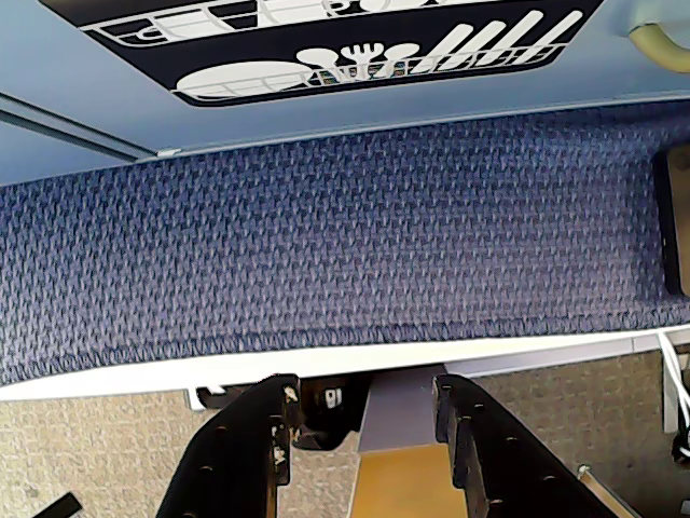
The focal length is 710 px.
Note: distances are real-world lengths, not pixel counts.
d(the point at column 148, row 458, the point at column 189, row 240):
30.9 inches
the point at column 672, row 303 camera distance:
10.1 inches
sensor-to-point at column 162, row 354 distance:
10.2 inches
